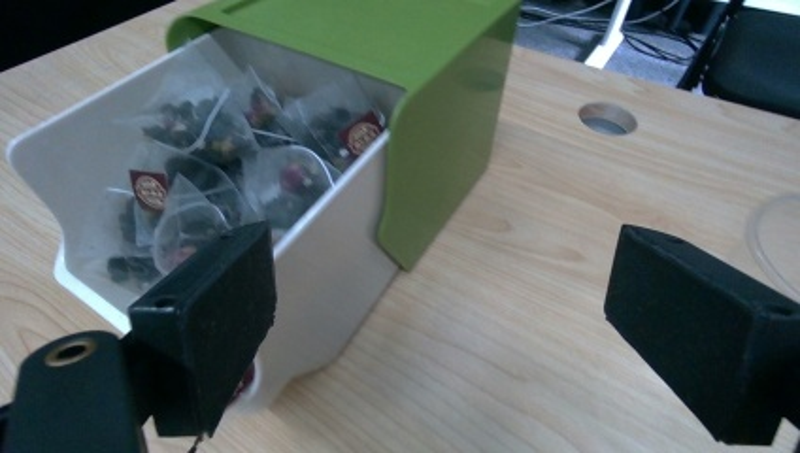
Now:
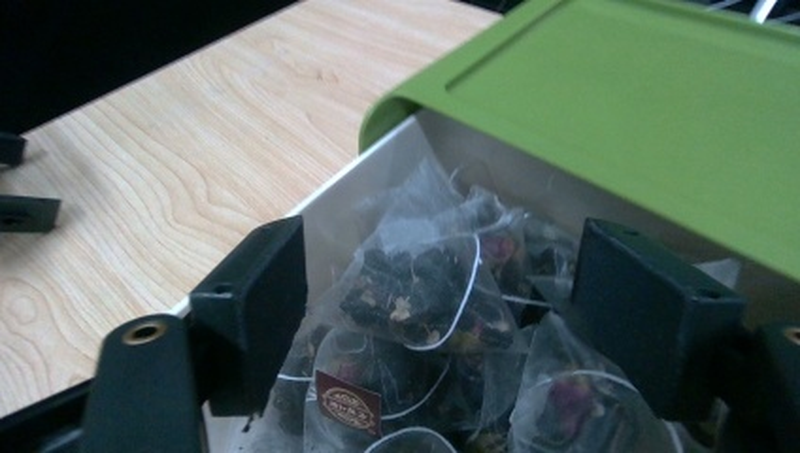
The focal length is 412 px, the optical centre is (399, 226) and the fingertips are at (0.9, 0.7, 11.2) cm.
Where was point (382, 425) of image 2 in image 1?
[174, 200]
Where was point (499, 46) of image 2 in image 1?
out of view
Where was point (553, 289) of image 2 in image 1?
[296, 128]
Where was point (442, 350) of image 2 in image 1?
[212, 155]
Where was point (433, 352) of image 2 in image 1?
[207, 158]
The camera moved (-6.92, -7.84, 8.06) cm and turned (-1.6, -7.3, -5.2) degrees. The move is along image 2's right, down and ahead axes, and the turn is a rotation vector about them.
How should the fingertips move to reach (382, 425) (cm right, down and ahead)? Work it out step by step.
Same point in image 1: (174, 200)
Lens distortion: small
Corrected for the turn = (174, 200) rotated by (1.6, 7.3, 5.2) degrees = (241, 173)
Disparity in y = 173 - 425 = -252 px
Pixels from centre = 173 - 226 = -53 px
Depth = (focal length * move down - pixels from centre * move ahead) / disparity = (412 * (-7.84) - (-53) * 8.06) / (-252) = (-3230.08 - (-427.18)) / (-252) = -2802.9 / (-252) = 11.1 cm
Right of the camera = (x - centre x) * depth / focal length = (382 - 399) * 11.1 / 412 = -0.5 cm
Down from the camera = (y - centre y) * depth / focal length = (425 - 226) * 11.1 / 412 = 5.4 cm
Offset = (right, down, depth) - fingertips = (-0.5, 5.4, 11.1) - (0.9, 0.7, 11.2) = (-1.4, 4.7, -0.1) cm
Would the fingertips close on that exact spot? no
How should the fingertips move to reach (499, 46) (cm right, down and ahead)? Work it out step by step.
Same point in image 1: out of view, so can't triangulate
Depth ~ 15.5 cm
Right of the camera = (x - centre x) * depth / focal length = (499 - 399) * 15.5 / 412 = 3.8 cm
Down from the camera = (y - centre y) * depth / focal length = (46 - 226) * 15.5 / 412 = -6.8 cm
Offset = (right, down, depth) - fingertips = (3.8, -6.8, 15.5) - (0.9, 0.7, 11.2) = (2.9, -7.5, 4.3) cm
Would the fingertips close on that exact spot? no
